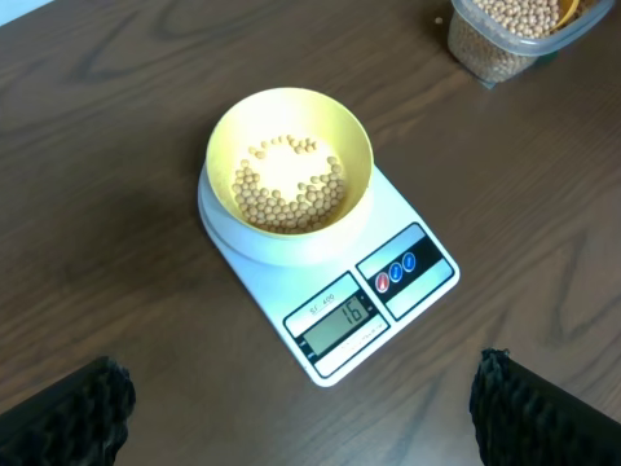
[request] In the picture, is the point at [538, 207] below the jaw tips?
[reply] no
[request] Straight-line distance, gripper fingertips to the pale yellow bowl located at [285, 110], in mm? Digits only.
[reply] 271
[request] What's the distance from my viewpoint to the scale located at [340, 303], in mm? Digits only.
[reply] 332
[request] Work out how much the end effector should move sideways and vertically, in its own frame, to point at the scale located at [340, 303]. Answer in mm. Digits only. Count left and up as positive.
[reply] -29, -123
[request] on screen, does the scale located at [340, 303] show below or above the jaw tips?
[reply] above
